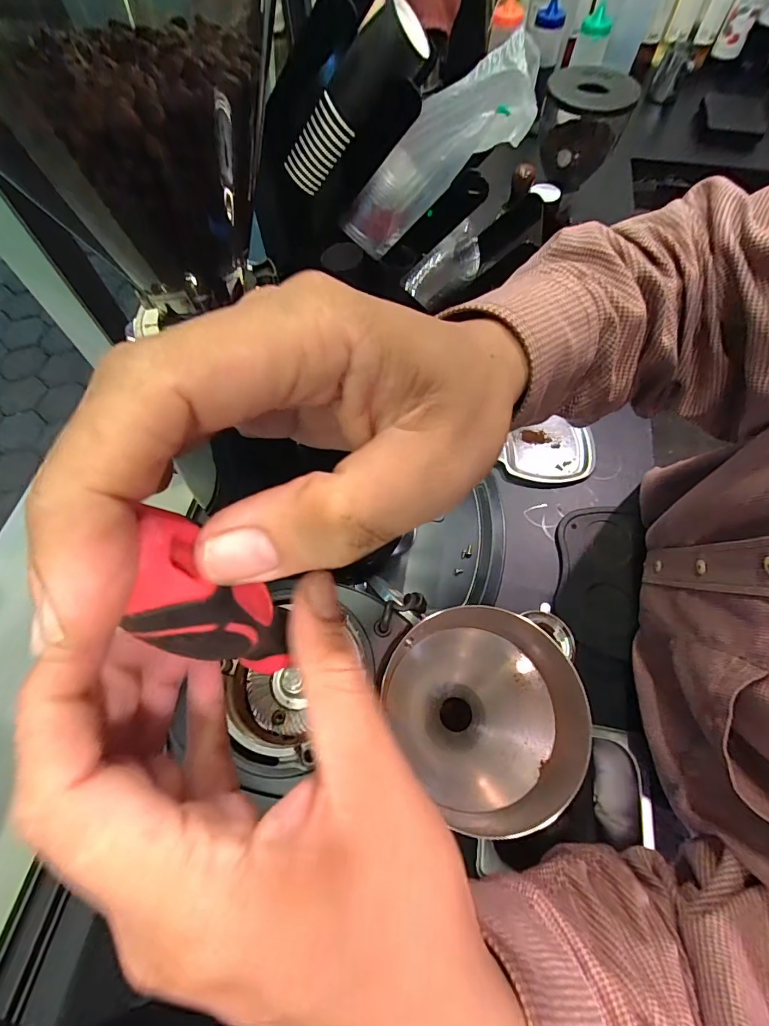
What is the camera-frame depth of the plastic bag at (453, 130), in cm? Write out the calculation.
Edge pixels: (343, 227), (539, 66)
True size across the view ≈ 28.4 cm
Size in pixels = sqrt((539 - 343)^2 + (227 - 66)^2) = 254 px
Focal length ≈ 440 px
Distance from the camera = focal length * true size / size in pixels = 440 * 28.4 / 254 = 49.2 cm
